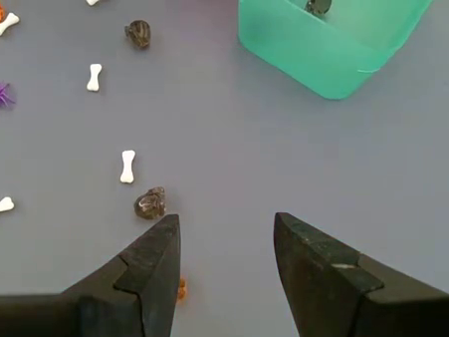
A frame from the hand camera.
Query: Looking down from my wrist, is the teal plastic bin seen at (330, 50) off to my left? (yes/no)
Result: No
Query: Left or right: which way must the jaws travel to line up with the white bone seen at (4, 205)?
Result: left
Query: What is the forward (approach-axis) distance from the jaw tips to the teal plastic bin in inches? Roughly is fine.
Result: 6
